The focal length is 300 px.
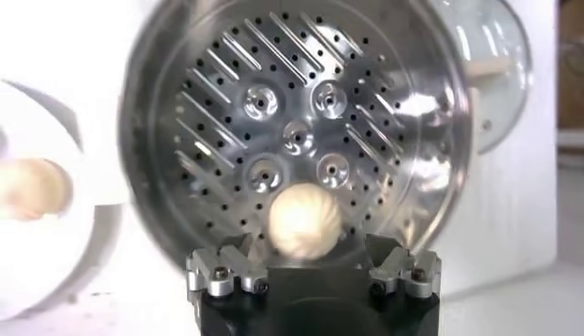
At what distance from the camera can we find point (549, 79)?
58.4cm

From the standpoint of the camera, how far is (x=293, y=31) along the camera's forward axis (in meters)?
0.312

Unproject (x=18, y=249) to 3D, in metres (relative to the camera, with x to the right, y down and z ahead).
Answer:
(-0.375, 0.109, 0.403)

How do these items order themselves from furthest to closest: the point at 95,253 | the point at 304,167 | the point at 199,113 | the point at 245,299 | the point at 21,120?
the point at 95,253 > the point at 21,120 > the point at 304,167 > the point at 199,113 > the point at 245,299

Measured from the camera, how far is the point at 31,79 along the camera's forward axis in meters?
0.389

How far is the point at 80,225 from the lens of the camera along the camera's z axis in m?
0.406

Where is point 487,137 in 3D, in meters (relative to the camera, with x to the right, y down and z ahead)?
(0.365, -0.060, 0.563)

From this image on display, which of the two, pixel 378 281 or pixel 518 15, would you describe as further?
pixel 518 15

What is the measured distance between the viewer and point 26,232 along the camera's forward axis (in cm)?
40.2

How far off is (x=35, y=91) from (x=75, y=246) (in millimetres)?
213

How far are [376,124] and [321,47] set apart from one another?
0.105m

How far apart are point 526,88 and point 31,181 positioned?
83.4 cm

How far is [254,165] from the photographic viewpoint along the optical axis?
0.321 metres

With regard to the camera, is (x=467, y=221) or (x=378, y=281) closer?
(x=378, y=281)

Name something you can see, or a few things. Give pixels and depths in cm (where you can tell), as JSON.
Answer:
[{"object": "baozi", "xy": [304, 219]}, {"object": "perforated tray", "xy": [301, 137], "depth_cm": 33.4}]

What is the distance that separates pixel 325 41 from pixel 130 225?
14.49 inches

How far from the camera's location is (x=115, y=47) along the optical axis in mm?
408

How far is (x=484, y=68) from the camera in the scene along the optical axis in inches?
21.36
